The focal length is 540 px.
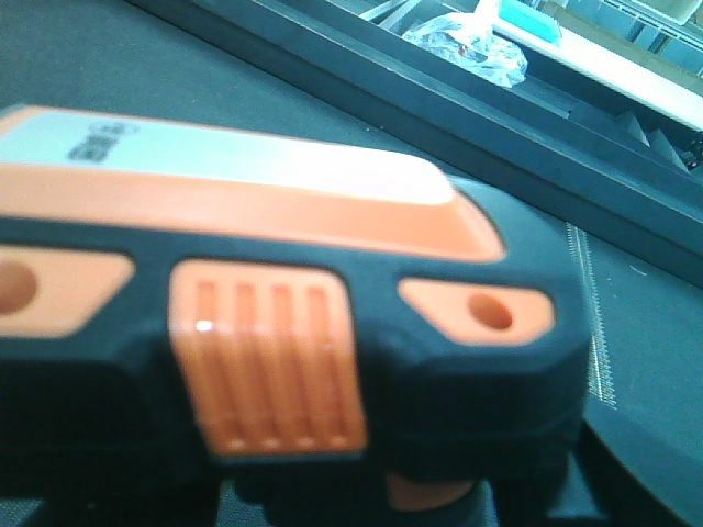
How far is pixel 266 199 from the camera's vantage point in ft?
0.23

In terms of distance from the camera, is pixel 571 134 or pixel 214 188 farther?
pixel 571 134

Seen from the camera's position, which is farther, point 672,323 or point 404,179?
point 672,323

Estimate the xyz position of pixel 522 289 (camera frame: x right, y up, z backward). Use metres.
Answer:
(0.021, -0.005, -0.064)

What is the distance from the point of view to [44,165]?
68 millimetres

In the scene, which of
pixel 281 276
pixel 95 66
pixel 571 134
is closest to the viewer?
pixel 281 276

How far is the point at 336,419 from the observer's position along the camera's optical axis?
0.06 metres

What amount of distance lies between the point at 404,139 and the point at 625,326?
34.5 cm

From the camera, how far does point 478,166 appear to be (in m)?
0.71

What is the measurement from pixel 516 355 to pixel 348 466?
0.02 m

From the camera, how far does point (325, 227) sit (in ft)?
0.22

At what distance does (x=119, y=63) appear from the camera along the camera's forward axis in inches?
23.81

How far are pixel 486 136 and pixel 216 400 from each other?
0.68m

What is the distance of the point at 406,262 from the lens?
0.210 feet

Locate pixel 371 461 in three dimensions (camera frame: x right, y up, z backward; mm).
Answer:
(3, -25, -64)

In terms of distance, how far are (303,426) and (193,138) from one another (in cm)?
4.5

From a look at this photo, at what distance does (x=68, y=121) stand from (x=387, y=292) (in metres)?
0.05

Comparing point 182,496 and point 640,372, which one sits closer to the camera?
point 182,496

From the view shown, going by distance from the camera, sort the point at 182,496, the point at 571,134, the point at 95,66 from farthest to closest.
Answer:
1. the point at 571,134
2. the point at 95,66
3. the point at 182,496

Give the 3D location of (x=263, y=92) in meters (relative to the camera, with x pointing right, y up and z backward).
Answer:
(-0.104, 0.190, -0.676)

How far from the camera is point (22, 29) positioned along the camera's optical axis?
0.59m

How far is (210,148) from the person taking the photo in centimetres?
7.9
